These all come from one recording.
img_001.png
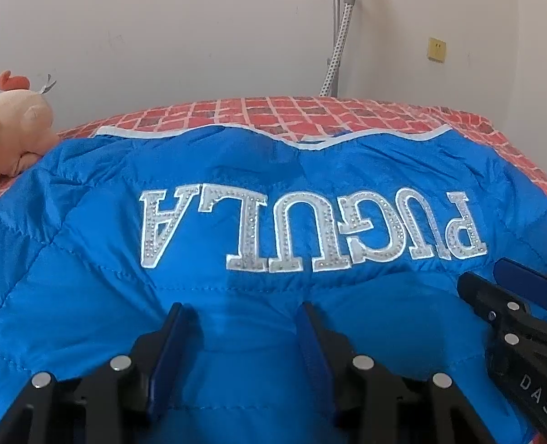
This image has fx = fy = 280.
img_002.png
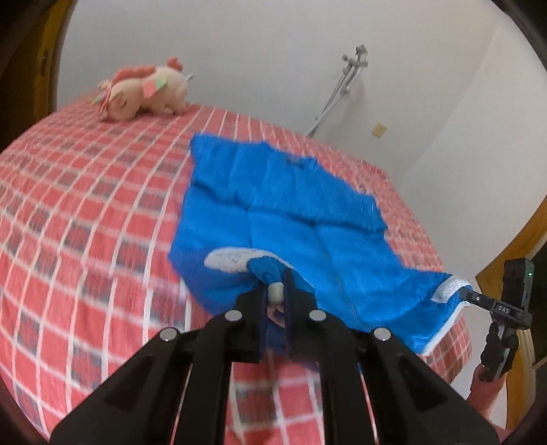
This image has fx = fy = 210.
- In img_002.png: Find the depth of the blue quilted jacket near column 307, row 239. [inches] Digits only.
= 13.4
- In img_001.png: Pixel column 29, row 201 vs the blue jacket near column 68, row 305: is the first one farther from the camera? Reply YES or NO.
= YES
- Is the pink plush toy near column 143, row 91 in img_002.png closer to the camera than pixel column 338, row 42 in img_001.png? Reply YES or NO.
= YES
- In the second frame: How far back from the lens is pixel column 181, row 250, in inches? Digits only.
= 9.2
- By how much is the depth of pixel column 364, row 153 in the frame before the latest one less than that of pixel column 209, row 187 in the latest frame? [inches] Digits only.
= 4.4
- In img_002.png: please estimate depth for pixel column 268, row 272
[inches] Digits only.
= 4.4
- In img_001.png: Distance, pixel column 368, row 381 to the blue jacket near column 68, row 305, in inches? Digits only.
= 4.8
